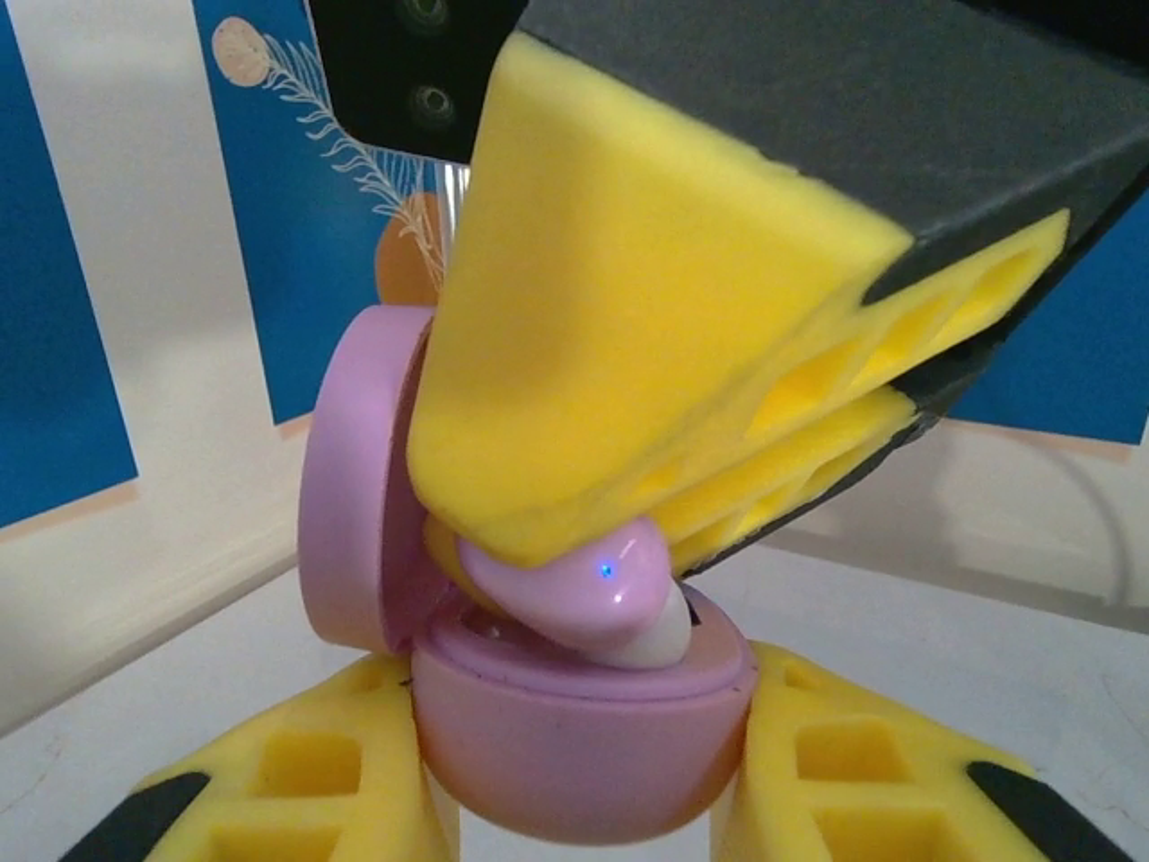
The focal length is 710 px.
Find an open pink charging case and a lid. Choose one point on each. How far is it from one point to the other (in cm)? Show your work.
Open pink charging case: pixel (575, 755), depth ~ 6.3 cm
Lid: pixel (350, 476), depth ~ 6.3 cm
Gap in the image plane ~ 3.2 cm
Depth gap = 6.3 - 6.3 = 0.0 cm
Distance = sqrt(gap in the image plane**2 + depth gap**2) = sqrt(3.2**2 + 0.0**2) = 3.2 cm
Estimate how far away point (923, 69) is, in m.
0.053
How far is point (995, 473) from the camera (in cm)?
61.0
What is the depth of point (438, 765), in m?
0.070
